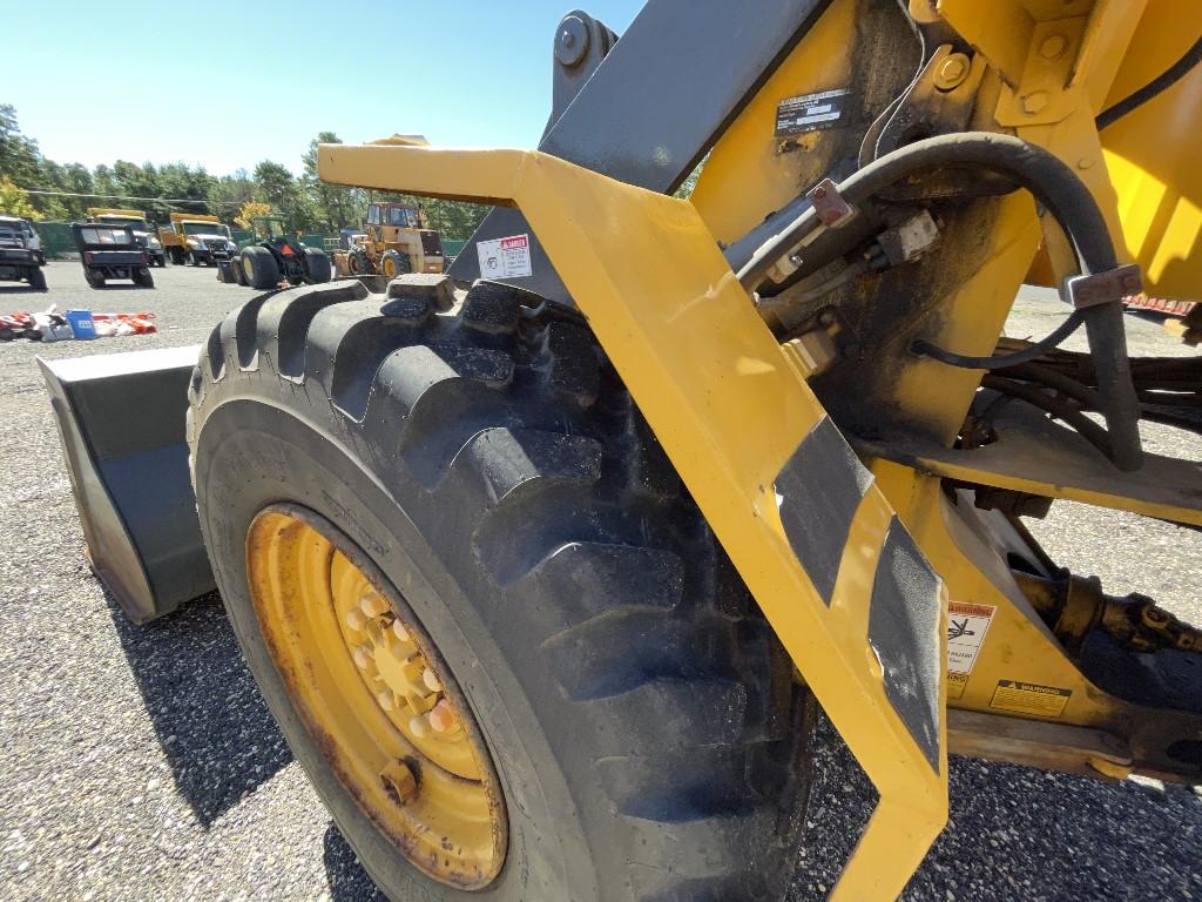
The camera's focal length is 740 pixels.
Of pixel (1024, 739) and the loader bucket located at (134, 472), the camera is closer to pixel (1024, 739).
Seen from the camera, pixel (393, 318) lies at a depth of 2.09 m.
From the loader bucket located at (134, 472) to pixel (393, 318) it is 1.31 m.
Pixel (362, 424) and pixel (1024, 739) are 2.18 m apart.
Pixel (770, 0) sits 2.15 m from the camera.
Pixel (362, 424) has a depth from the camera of 2.05 m.
